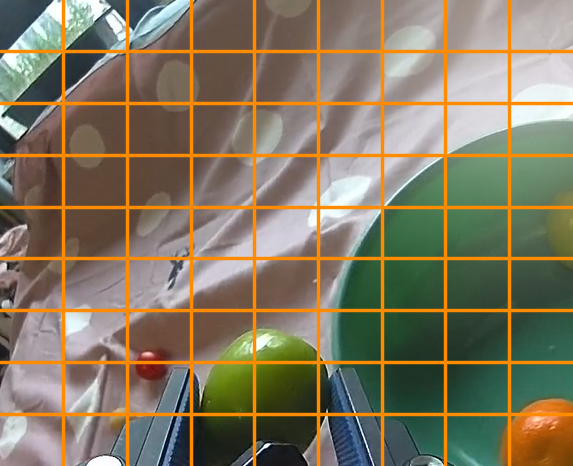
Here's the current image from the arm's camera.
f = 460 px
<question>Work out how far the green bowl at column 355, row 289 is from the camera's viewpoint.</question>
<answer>24.0 cm.</answer>
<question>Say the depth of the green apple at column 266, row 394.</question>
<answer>10.6 cm.</answer>
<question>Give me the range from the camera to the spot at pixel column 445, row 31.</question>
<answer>44.0 cm.</answer>
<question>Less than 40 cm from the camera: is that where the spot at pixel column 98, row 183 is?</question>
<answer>No.</answer>
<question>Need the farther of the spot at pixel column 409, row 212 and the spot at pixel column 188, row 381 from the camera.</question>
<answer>The spot at pixel column 409, row 212.</answer>
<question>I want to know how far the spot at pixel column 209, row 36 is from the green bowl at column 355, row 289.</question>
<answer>46.3 cm.</answer>
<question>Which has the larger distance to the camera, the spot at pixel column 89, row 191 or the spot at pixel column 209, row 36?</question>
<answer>The spot at pixel column 89, row 191.</answer>
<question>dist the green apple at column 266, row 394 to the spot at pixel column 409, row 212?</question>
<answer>17.9 cm.</answer>
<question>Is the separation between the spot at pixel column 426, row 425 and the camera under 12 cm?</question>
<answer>No.</answer>
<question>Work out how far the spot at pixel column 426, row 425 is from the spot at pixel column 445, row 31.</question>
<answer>39.5 cm.</answer>
